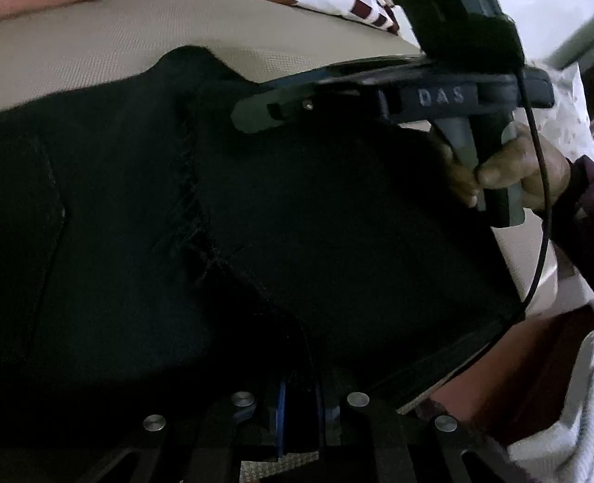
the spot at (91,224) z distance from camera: 4 inches
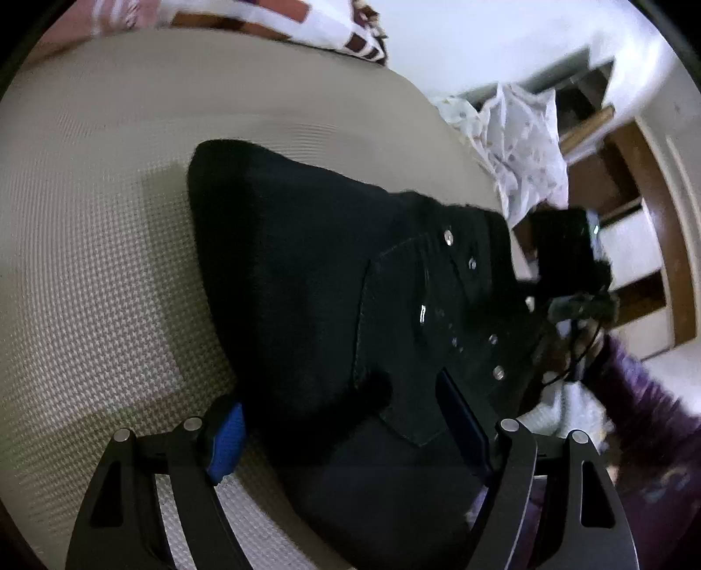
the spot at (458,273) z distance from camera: 7 inches
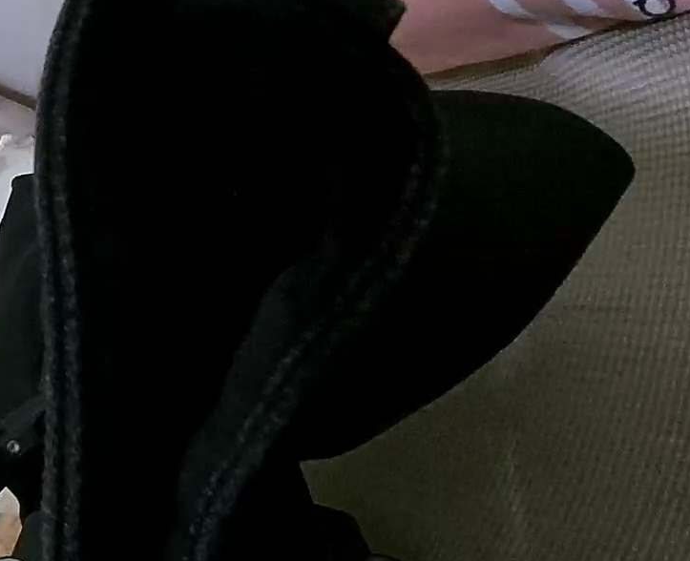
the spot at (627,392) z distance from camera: 6 inches
